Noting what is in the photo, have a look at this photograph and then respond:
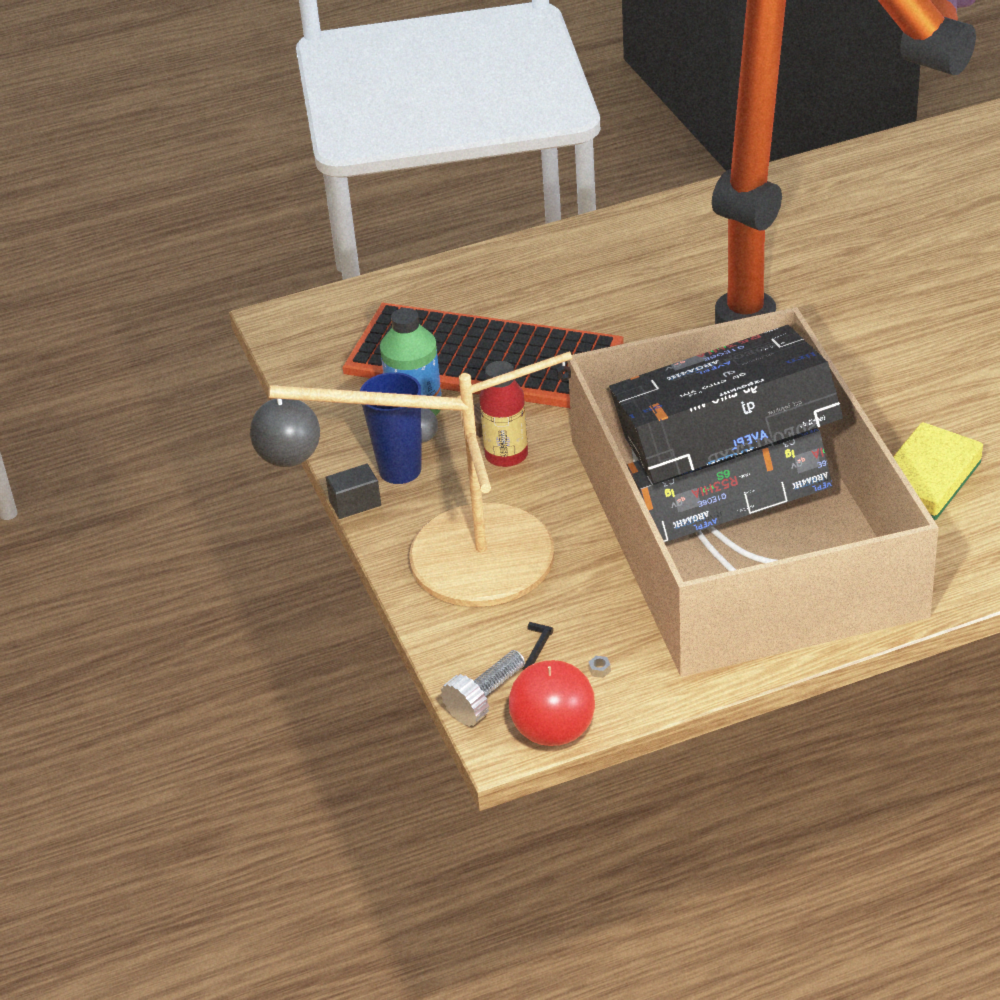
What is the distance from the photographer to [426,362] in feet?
7.759

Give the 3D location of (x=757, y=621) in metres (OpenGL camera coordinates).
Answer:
(0.248, -0.117, -2.064)

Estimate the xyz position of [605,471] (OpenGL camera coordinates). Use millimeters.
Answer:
(110, 30, -2225)

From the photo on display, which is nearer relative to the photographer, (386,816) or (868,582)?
(868,582)

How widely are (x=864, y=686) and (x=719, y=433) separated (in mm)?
976

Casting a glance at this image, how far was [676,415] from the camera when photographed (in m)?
2.075

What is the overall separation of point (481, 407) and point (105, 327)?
1.577 metres

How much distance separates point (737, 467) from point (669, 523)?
89 mm

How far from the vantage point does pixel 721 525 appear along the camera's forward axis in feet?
7.360

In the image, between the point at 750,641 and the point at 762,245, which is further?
the point at 762,245

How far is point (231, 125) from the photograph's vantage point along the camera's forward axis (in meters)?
4.210

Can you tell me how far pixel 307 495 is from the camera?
10.982 feet

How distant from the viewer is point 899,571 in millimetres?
2071

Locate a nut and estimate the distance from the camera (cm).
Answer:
(601, 670), 208.5 cm

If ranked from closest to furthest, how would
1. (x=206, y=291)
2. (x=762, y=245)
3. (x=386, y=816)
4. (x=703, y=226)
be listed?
(x=762, y=245), (x=703, y=226), (x=386, y=816), (x=206, y=291)

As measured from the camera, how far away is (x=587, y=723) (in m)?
2.003

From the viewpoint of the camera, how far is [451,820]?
282.8 centimetres

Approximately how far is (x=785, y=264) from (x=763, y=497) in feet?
1.651

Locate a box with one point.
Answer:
(735, 485)
